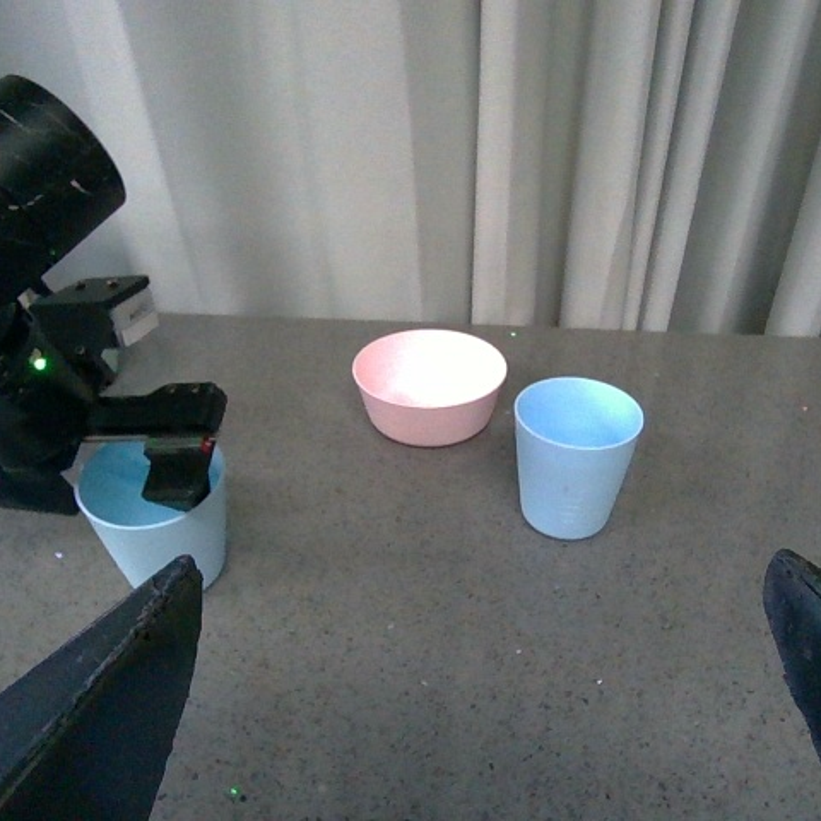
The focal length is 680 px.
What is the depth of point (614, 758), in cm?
32.0
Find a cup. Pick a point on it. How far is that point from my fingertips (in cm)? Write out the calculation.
Where the fingertips would meet: at (478, 571), depth ≈ 10.0 cm
Cup: at (578, 426), depth ≈ 45.8 cm
Ahead = object depth - fingertip depth = 45.8 - 10.0 = 35.8 cm
Right of the fingertips ≈ 9.6 cm
Down from the fingertips ≈ -1.7 cm
Total distance = sqrt(ahead^2 + right^2 + down^2) = sqrt(35.8^2 + 9.6^2 + (-1.7)^2) = 37.1 cm
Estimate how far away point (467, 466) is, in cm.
50.5
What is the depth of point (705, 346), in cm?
66.5
